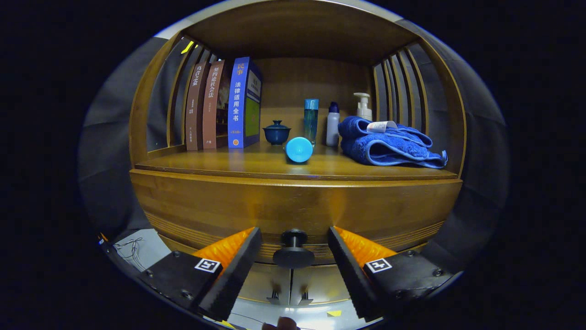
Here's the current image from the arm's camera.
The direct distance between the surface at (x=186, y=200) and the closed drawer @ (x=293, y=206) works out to 4.8 inches.
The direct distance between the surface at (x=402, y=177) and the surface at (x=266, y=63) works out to 21.4 inches.
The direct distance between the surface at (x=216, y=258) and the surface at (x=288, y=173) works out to 4.1 inches.
